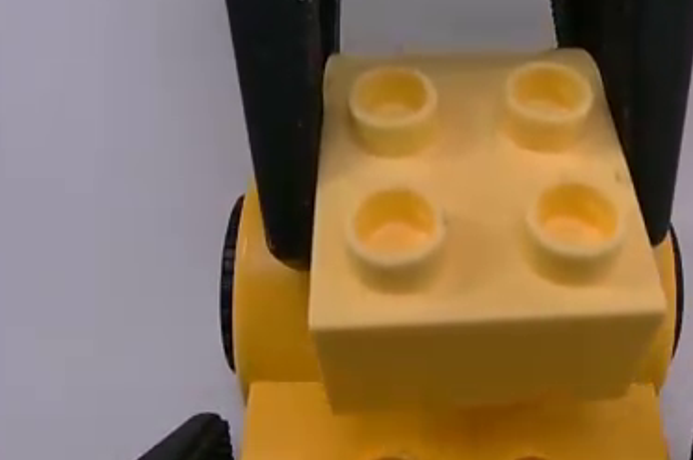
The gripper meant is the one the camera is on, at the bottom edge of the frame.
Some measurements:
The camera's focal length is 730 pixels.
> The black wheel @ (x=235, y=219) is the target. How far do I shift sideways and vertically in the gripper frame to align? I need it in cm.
Left by 2.9 cm and up by 2.7 cm
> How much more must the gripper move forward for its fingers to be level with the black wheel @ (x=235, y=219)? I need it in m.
0.014 m
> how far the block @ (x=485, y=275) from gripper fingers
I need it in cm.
3.8 cm
